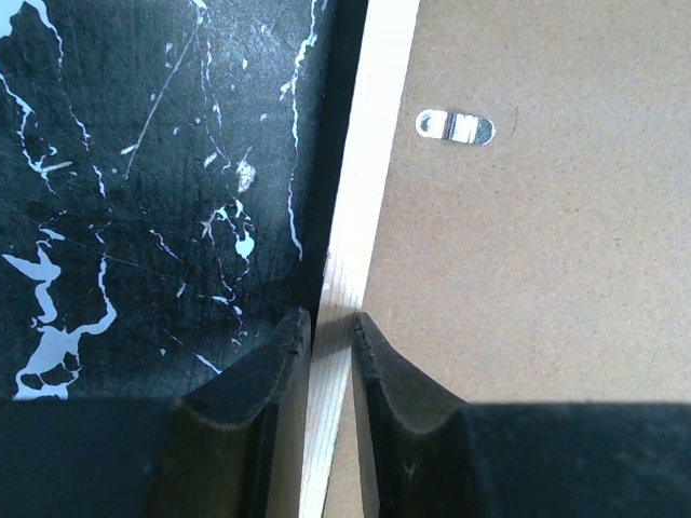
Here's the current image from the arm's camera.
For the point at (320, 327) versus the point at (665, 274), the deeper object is the point at (665, 274).
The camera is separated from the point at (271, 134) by 13.6 cm.
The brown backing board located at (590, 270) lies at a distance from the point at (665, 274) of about 4.5 cm.
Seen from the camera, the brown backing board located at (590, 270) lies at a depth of 19.8 cm.
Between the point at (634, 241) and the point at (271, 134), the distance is 16.0 cm.
